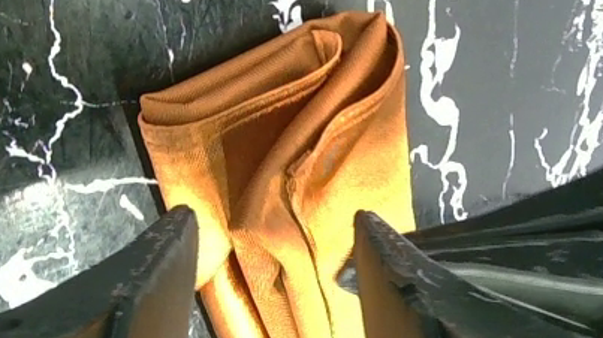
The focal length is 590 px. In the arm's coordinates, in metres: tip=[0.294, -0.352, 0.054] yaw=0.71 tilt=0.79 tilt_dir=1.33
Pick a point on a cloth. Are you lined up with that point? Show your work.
Cloth: at (279, 142)
Where the gripper would land, going straight down: (251, 201)
Error right in the picture ≈ 0.012 m
Error up in the picture ≈ 0.012 m
Picture right, in the arm's axes = (cos(yaw), sin(yaw)) = (cos(0.71), sin(0.71)) = (0.758, 0.652)
Picture up, in the arm's axes = (-sin(yaw), cos(yaw)) = (-0.652, 0.758)
Move = error right * picture right + error up * picture up = 0.012 * (0.758, 0.652) + 0.012 * (-0.652, 0.758) = (0.001, 0.017) m
Goal = tip + move = (0.294, -0.352) + (0.001, 0.017) = (0.295, -0.335) m
Length of the move = sqrt(0.001^2 + 0.017^2) = 0.017 m
Lined up (within 0.02 m)? 0.017 < 0.02, so yes
